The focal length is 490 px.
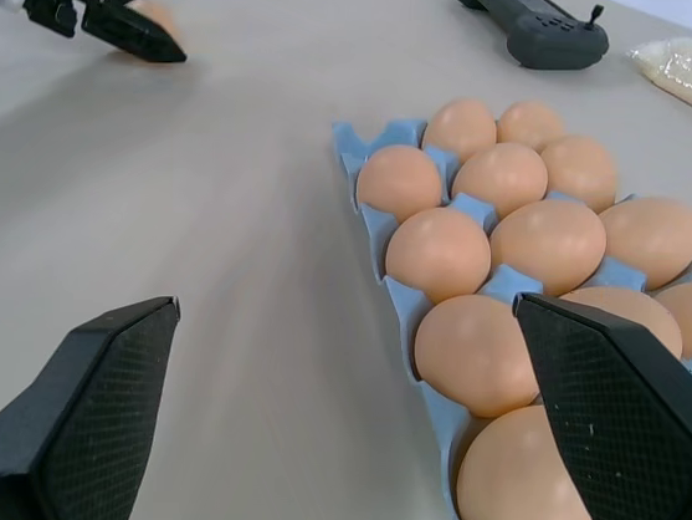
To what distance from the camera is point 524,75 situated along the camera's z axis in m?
0.443

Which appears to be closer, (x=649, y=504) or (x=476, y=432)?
(x=649, y=504)

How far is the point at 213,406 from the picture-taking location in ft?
0.583

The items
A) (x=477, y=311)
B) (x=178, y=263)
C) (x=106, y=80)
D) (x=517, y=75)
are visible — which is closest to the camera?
(x=477, y=311)

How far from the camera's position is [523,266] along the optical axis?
0.194m

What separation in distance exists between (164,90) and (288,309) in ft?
0.743

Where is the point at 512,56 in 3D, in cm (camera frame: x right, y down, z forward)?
(15.8, -19.3, 47.3)

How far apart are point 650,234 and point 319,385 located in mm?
150

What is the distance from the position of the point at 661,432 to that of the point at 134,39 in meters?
0.386

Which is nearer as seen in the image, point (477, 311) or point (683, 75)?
point (477, 311)

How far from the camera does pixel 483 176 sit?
0.230 meters

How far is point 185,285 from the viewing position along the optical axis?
219 millimetres

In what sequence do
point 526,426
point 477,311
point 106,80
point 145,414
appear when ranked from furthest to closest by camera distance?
point 106,80
point 477,311
point 526,426
point 145,414

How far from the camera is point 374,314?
22.0 centimetres

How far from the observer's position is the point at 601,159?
9.57 inches

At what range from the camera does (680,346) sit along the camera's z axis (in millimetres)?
162

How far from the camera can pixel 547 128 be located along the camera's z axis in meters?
0.273

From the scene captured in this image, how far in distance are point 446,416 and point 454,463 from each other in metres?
0.013

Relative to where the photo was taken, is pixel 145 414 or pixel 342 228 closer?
pixel 145 414

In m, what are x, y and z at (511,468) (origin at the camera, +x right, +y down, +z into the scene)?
(0.044, 0.055, 0.130)

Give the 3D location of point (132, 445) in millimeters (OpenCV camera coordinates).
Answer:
(-34, 30, 76)

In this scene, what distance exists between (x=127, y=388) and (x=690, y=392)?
7.9 centimetres

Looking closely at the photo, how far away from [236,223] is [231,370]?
9.1 centimetres
